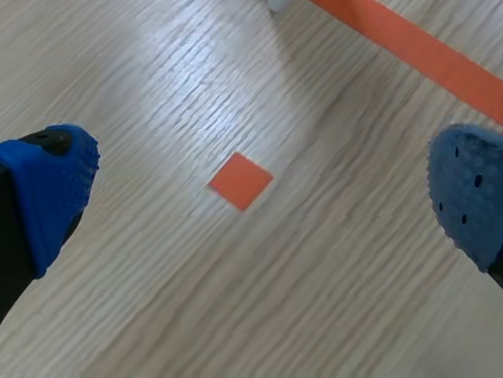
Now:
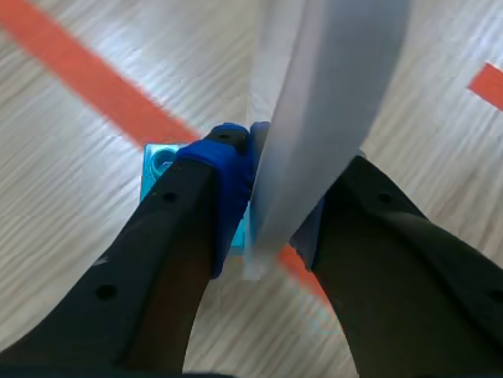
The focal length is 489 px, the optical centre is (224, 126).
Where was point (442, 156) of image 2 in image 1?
out of view
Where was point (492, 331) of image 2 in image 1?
on the gripper
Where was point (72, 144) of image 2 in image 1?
out of view
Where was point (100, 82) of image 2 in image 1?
out of view
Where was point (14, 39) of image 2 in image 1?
out of view
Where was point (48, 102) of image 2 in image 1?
out of view
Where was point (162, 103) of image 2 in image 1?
out of view
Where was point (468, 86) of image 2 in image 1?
out of view
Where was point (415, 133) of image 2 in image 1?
out of view
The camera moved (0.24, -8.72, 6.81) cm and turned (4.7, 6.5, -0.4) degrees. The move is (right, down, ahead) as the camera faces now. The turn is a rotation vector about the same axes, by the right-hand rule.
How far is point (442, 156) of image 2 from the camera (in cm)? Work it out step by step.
In image 1: out of view, so can't triangulate
Estimated depth: about 20.2 cm
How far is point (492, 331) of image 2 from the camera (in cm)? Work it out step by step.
In image 1: it moves with the camera, so can't triangulate
Estimated depth: about 5.9 cm
